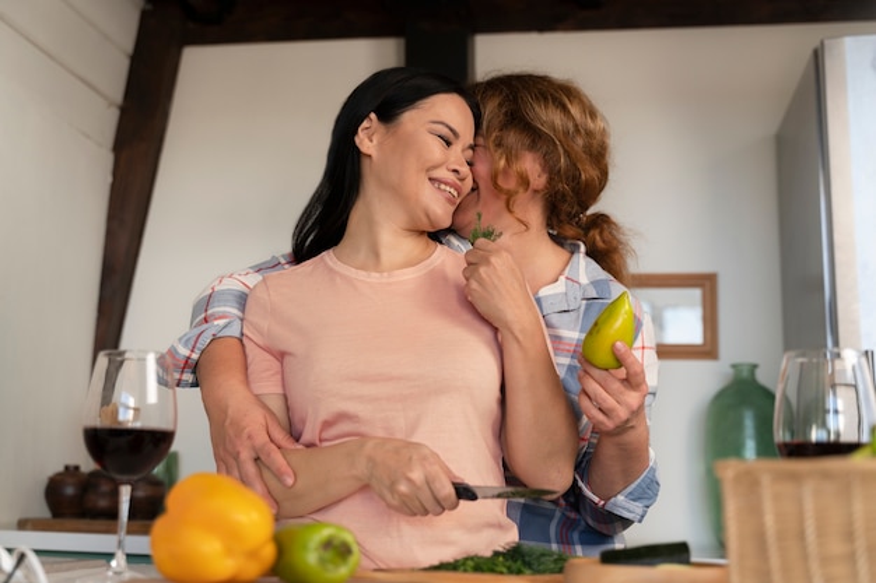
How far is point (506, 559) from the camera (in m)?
1.222
